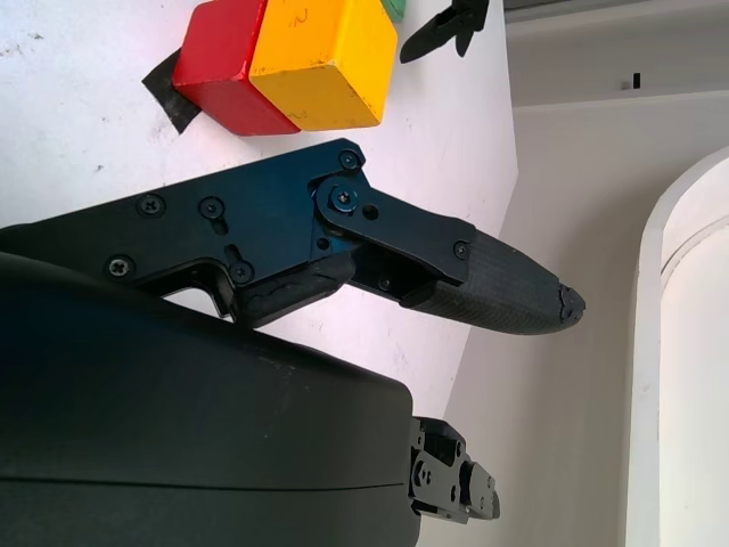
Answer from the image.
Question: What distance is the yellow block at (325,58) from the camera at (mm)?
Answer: roughly 178 mm

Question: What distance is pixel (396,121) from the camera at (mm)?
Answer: roughly 452 mm

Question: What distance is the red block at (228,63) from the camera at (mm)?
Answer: roughly 202 mm

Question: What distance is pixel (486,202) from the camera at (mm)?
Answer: roughly 816 mm

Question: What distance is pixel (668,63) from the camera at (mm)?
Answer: roughly 1433 mm

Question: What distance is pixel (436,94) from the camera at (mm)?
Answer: roughly 543 mm

